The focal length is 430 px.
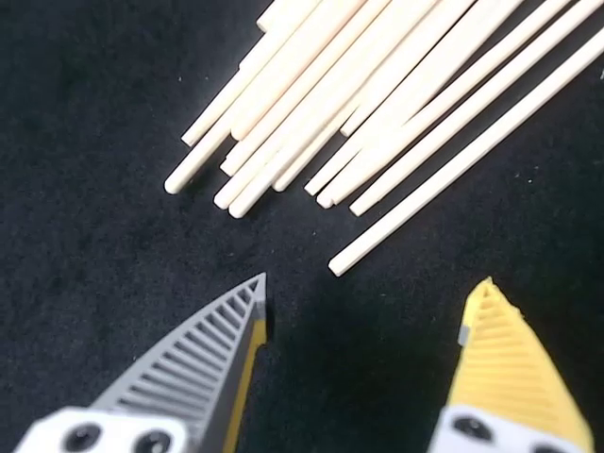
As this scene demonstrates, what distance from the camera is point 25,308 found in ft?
0.544

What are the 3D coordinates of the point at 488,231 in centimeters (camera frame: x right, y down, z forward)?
(6.4, 0.3, 14.0)

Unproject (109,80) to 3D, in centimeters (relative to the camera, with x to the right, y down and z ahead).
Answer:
(-7.4, -5.7, 17.5)

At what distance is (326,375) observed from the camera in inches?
5.57

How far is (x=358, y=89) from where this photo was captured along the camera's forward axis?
5.85 inches

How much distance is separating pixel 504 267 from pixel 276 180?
8.0 centimetres

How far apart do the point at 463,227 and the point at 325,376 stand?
0.219 feet

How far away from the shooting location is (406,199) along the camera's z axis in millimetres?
140

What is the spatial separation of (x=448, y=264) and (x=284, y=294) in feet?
0.182

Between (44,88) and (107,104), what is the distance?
0.103 ft

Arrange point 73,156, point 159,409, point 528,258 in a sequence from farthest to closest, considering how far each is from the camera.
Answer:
point 73,156 → point 528,258 → point 159,409

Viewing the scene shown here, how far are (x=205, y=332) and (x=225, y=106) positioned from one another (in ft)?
0.285

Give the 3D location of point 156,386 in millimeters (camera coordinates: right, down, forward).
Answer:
(-27, 33, 85)

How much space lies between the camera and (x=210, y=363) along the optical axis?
0.299ft

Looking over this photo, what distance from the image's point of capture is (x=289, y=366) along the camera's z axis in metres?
0.144

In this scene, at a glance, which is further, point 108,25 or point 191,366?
point 108,25

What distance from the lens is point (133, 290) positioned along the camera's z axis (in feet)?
0.520

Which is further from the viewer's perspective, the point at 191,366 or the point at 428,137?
the point at 428,137

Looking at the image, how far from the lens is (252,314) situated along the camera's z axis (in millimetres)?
111

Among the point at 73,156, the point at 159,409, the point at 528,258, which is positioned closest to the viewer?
the point at 159,409

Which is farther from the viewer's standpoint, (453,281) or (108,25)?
(108,25)

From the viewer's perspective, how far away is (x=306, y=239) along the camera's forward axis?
150 mm
